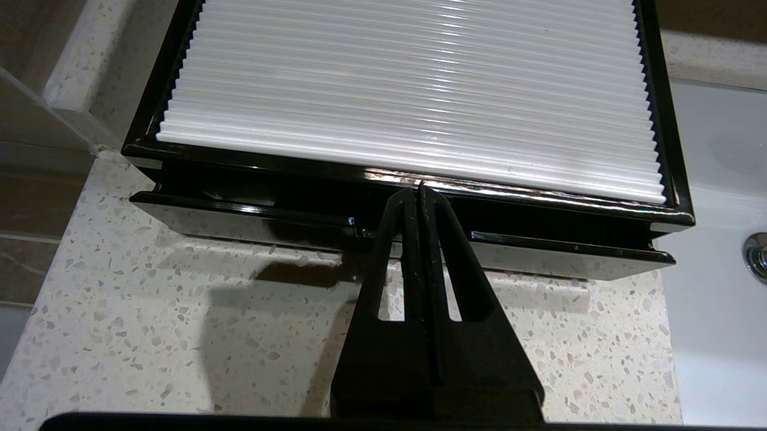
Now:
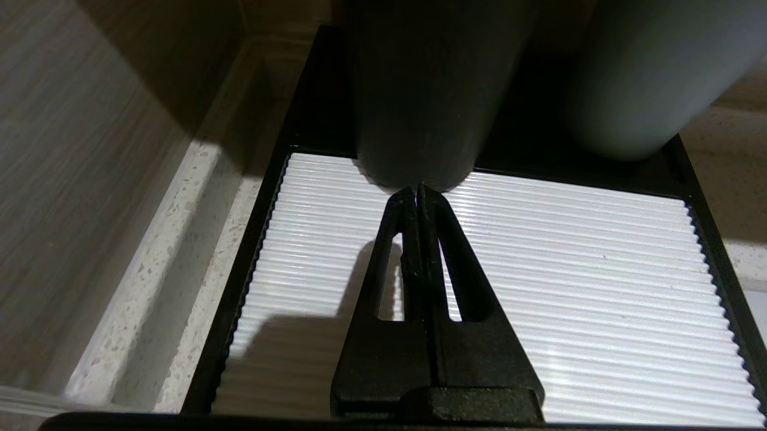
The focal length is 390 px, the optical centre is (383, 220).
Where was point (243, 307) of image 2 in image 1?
[199, 13]
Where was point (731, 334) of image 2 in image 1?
[637, 47]
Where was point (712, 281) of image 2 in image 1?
[631, 10]
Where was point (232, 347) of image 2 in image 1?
[191, 41]
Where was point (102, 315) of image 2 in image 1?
[67, 40]
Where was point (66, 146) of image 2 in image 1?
out of view
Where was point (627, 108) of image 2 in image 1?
out of view
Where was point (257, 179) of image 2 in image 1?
out of view
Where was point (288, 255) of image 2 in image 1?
out of view
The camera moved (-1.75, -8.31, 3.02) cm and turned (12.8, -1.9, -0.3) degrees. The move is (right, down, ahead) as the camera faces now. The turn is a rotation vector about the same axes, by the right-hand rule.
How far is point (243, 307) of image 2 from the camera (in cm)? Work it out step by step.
Match in image 1: (199, 13)
Lens distortion: small
Corrected for the turn = (199, 13) rotated by (-12.8, 1.9, 0.3) degrees = (230, 116)
Shift in y = 116 - 307 = -191 px
Pixels from centre = 116 - 220 = -104 px
Depth = (focal length · move down - pixels from centre · move ahead) / shift = (390 · (-8.31) - (-104) · 3.02) / (-191) = (-3240.9 - (-314.08)) / (-191) = -2926.82 / (-191) = 15.3 cm
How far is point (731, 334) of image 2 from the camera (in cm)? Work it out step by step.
Match in image 1: (637, 47)
Lens distortion: small
Corrected for the turn = (637, 47) rotated by (-12.8, 1.9, 0.3) degrees = (638, 142)
Shift in y = 142 - 334 = -192 px
Pixels from centre = 142 - 220 = -78 px
Depth = (focal length · move down - pixels from centre · move ahead) / shift = (390 · (-8.31) - (-78) · 3.02) / (-192) = (-3240.9 - (-235.56)) / (-192) = -3005.34 / (-192) = 15.7 cm
